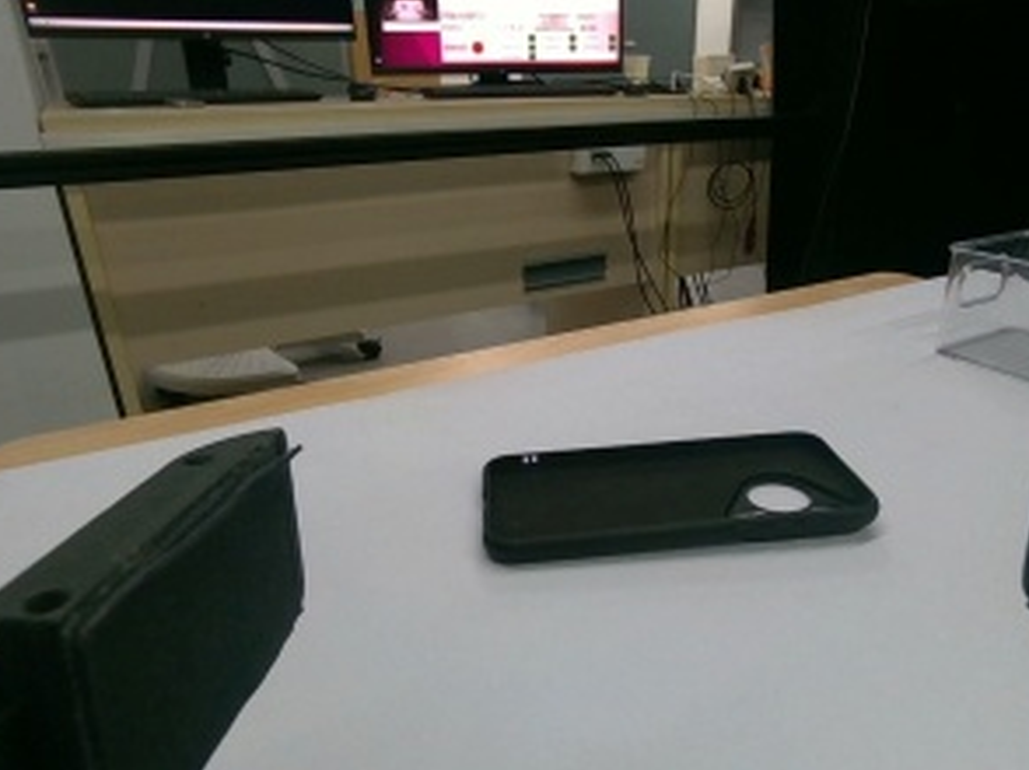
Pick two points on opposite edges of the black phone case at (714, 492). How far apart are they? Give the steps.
Physical size ≈ 17.0 cm
Edges: (485, 511), (862, 481)
Apparent size = √((862 − 485)² + (511 − 481)²) = 378 px
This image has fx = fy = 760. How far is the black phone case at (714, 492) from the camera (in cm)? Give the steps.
Distance = focal length × physical size / apparent size = 760 × 17.0 / 378 = 34.2 cm
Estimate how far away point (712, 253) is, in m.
1.894
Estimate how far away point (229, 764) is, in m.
0.213
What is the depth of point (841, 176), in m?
1.532
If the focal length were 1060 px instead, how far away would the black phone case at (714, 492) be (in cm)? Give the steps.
Distance = focal length × physical size / apparent size = 1060 × 17.0 / 378 = 47.7 cm
